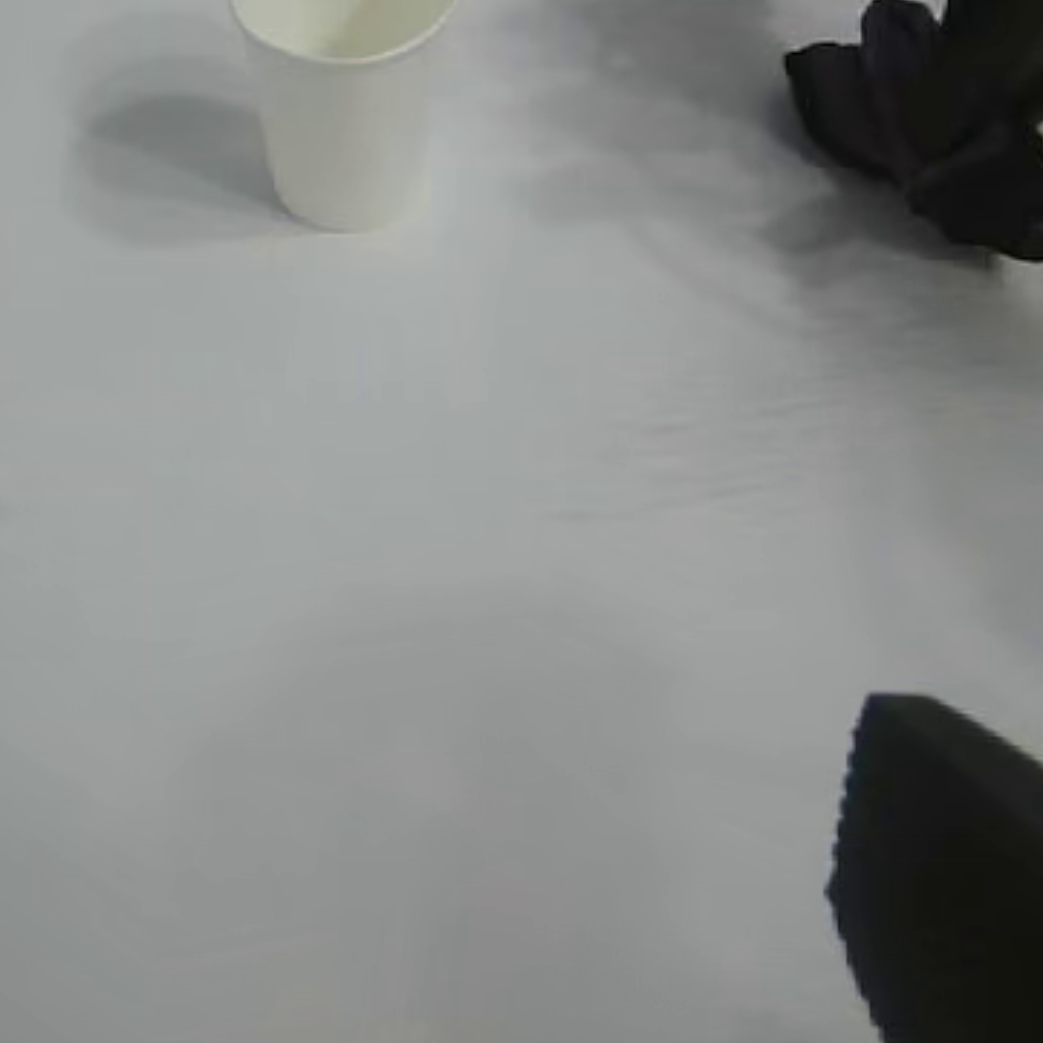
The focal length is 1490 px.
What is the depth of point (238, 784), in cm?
38.5
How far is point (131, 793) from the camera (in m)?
0.384
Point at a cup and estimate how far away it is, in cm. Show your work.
Location: (342, 1)
Endpoints: (252, 73), (431, 73)
Apparent span = 431 - 252 = 179 px
Actual span ≈ 5.5 cm
Distance = focal length · actual span / apparent span = 1490 · 5.5 / 179 = 45.8 cm
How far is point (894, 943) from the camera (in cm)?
11.4
